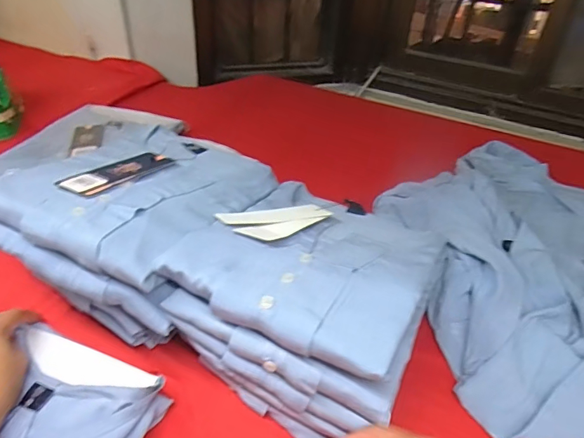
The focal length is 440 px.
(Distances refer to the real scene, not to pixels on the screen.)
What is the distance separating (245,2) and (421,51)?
0.53 m

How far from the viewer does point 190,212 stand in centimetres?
42.9

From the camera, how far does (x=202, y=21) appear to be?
3.358ft

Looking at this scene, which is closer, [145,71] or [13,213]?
[13,213]

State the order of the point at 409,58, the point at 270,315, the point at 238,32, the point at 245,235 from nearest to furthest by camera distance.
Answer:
the point at 270,315, the point at 245,235, the point at 409,58, the point at 238,32

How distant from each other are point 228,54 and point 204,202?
1.00 meters

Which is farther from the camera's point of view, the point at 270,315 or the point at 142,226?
the point at 142,226

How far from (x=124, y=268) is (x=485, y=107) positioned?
3.440ft

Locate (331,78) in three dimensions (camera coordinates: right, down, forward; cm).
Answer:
(11.0, -39.6, 122.4)

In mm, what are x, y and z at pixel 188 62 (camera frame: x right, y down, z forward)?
(-250, -379, 1055)

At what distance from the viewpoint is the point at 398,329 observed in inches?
13.01

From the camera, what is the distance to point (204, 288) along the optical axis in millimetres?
344

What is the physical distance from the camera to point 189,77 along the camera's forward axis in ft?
3.52

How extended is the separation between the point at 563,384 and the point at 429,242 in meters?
0.18

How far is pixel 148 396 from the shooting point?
0.39m

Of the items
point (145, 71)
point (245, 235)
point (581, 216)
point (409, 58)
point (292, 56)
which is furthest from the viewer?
point (292, 56)

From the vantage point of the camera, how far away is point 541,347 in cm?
42.6

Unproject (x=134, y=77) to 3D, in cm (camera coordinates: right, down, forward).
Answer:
(-35.0, -31.5, 97.0)

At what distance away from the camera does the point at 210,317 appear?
1.196ft

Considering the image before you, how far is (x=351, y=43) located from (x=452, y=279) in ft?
2.84

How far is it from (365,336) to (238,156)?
12.60 inches

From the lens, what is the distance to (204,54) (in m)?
1.07
